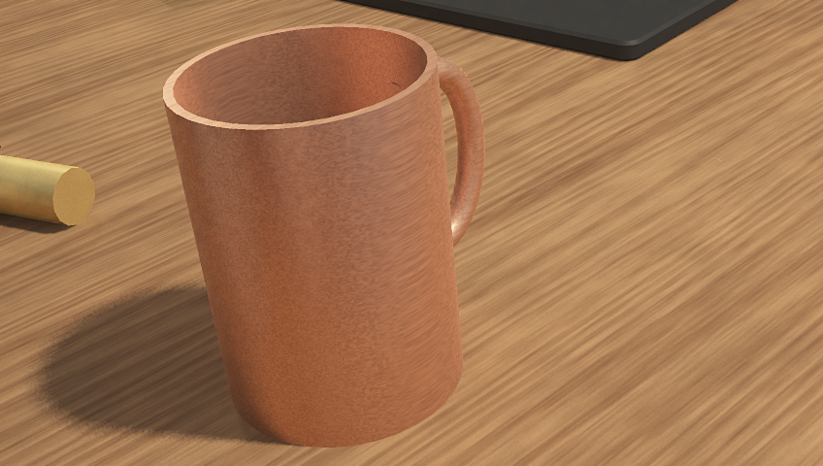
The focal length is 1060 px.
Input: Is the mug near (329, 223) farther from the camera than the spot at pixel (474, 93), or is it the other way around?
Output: spot at pixel (474, 93)
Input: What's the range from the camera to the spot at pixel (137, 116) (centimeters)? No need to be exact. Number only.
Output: 59
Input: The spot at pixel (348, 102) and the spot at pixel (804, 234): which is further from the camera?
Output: spot at pixel (804, 234)
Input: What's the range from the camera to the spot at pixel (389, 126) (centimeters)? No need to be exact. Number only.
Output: 29
